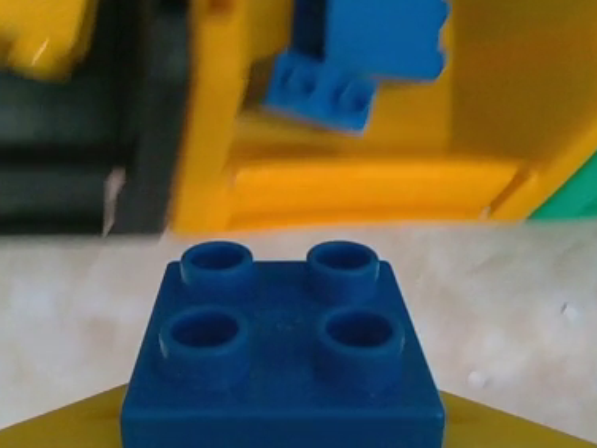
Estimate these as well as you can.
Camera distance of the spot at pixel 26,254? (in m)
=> 0.192 metres
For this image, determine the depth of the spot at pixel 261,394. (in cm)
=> 6.8 centimetres
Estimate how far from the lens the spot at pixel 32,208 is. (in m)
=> 0.156 metres
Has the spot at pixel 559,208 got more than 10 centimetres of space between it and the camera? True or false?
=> true
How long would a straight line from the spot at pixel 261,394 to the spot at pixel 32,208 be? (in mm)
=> 111 millimetres
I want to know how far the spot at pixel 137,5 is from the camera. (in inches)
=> 5.2 inches
